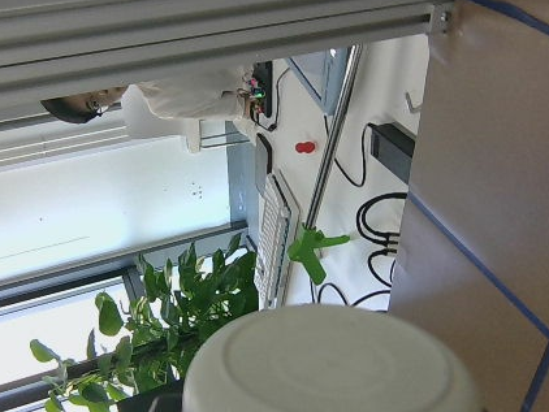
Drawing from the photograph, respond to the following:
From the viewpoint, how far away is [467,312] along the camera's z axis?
658mm

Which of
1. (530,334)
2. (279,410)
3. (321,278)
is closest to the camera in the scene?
(279,410)

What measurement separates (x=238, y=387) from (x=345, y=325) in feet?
0.105

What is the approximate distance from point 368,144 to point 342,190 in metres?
0.141

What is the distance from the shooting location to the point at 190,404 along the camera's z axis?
0.113 m

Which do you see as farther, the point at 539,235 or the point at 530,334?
the point at 530,334

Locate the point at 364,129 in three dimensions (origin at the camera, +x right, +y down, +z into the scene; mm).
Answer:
(136, -115, 910)

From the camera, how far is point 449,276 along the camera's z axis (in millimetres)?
674

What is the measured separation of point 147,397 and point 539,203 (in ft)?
2.288

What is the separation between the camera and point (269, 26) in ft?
1.605

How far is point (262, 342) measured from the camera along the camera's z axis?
0.124m

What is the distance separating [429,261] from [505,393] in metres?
0.161

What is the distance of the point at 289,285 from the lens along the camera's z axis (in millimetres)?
1447

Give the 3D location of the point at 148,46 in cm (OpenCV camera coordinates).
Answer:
(-9.5, -12.1, 45.8)

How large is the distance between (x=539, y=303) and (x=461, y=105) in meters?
0.197

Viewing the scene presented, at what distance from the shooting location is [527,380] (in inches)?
23.26

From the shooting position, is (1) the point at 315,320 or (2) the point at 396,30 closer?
(1) the point at 315,320

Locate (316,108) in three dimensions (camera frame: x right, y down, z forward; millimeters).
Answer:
(74, -172, 1067)

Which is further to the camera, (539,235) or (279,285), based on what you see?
(279,285)

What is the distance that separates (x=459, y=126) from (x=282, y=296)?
3.200 feet

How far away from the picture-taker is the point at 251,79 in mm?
1292

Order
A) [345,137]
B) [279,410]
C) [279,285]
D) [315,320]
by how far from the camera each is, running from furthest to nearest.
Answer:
[279,285] → [345,137] → [315,320] → [279,410]

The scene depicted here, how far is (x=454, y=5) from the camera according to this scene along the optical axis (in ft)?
1.792
